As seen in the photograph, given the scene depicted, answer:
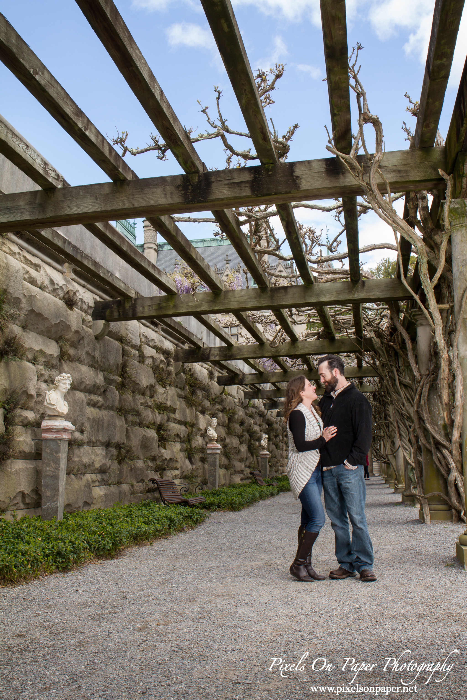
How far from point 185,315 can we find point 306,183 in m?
3.53

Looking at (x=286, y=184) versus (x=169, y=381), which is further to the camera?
(x=169, y=381)

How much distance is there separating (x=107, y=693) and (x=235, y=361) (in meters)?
13.0

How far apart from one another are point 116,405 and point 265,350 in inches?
133

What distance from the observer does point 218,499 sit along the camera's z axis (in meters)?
9.88

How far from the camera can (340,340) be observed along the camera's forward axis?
995cm

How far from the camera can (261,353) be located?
1029cm

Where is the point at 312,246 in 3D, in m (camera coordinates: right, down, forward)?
(1.26, -1.64, 8.40)

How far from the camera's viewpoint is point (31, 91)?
3.77 meters

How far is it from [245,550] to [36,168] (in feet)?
13.5

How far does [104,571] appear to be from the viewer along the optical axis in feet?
14.3

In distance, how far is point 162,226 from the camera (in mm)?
5359

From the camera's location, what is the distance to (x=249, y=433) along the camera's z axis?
681 inches

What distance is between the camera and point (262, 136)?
4113 mm

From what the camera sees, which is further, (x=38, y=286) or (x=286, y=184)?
(x=38, y=286)

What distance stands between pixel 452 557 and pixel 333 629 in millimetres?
2280

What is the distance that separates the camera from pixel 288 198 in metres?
4.55

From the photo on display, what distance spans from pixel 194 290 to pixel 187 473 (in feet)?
19.3

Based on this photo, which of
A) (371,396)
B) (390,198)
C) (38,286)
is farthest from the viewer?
(371,396)

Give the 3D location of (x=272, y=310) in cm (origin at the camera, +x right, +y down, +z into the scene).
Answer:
(58, -59, 783)

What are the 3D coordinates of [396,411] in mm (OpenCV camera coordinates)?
(2753, 1041, 8914)

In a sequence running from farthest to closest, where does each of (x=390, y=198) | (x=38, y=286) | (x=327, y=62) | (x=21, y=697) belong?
1. (x=38, y=286)
2. (x=390, y=198)
3. (x=327, y=62)
4. (x=21, y=697)

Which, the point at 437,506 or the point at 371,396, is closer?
the point at 437,506
